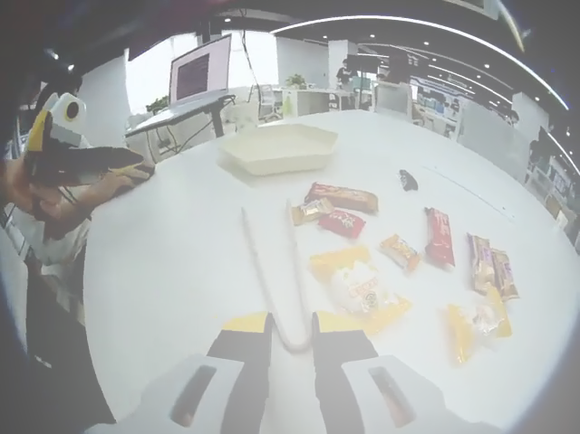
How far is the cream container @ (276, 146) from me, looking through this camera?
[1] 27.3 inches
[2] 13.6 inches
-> [2]
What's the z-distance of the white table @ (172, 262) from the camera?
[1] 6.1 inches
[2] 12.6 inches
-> [1]
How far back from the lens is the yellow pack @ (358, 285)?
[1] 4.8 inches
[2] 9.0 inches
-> [1]
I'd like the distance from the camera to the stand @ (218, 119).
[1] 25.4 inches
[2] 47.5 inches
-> [1]
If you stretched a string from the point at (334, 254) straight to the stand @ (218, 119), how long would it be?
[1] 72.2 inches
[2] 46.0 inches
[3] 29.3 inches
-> [3]
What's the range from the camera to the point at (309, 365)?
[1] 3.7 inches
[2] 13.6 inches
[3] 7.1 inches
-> [1]
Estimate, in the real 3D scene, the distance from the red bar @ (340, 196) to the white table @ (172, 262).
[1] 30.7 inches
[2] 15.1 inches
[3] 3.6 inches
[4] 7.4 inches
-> [4]
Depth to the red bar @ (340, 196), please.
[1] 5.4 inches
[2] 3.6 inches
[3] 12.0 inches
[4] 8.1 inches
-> [4]
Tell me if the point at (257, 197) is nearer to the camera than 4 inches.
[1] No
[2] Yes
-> [1]
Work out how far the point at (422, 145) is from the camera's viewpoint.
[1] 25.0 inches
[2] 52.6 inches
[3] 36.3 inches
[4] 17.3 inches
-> [4]
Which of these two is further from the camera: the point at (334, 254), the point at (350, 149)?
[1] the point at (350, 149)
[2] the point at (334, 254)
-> [1]
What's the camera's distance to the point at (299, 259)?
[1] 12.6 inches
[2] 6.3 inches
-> [2]
